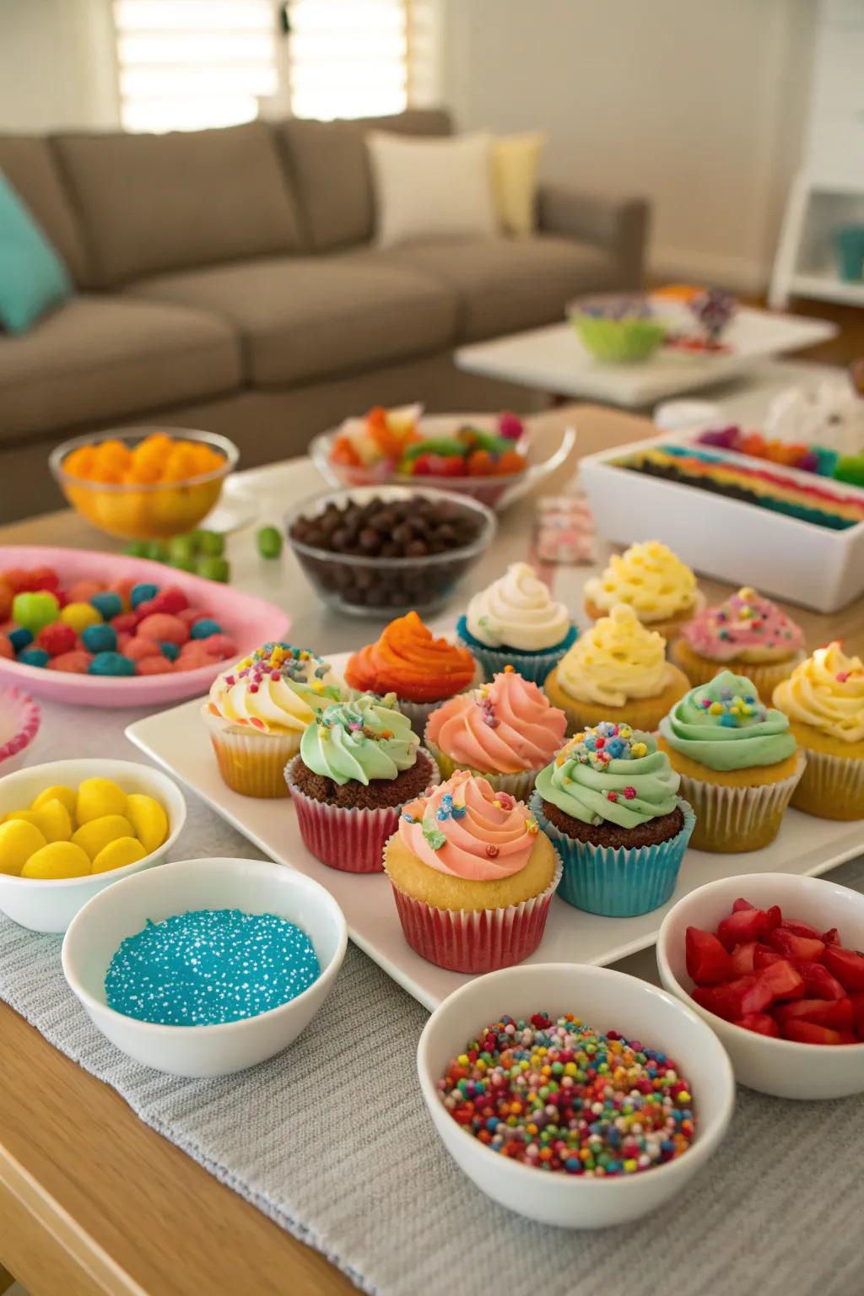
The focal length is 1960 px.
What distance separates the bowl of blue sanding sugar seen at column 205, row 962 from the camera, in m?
The bowl of blue sanding sugar seen at column 205, row 962 sits about 0.796 meters away.
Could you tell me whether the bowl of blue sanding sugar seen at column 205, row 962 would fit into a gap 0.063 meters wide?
no
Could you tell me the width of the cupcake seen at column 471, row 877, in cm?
I'd say 7.0 centimeters.
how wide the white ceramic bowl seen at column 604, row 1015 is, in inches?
4.6 inches
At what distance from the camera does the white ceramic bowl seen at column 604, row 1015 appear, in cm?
Approximately 76.4 centimeters.
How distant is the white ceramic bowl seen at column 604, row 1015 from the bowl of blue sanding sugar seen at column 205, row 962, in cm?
About 16.3 centimeters, straight-line.
